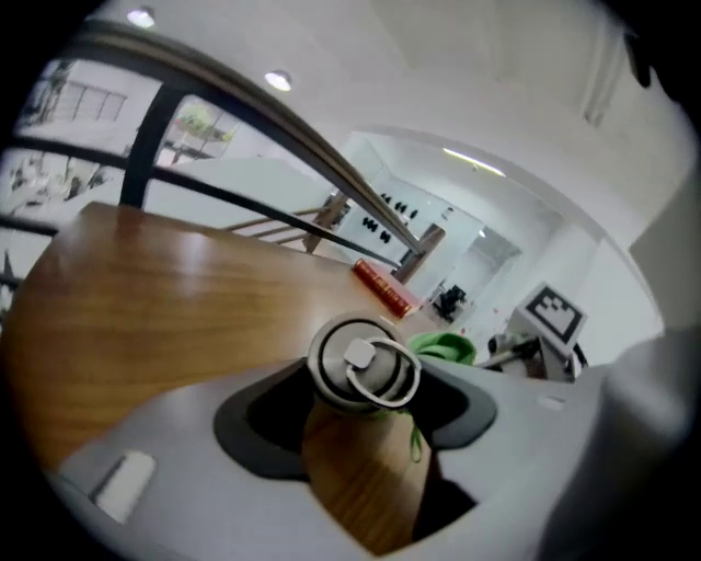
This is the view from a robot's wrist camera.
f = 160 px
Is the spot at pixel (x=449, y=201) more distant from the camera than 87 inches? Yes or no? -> yes
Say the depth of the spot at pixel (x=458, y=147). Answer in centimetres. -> 123.1 centimetres, roughly.
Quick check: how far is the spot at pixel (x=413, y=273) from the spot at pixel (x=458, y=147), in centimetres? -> My estimate is 139.6 centimetres.
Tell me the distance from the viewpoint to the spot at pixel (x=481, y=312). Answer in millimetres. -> It's roughly 3826 millimetres from the lens.
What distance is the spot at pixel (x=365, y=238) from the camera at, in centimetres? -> Around 386.9 centimetres.
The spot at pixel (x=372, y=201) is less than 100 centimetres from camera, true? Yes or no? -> yes
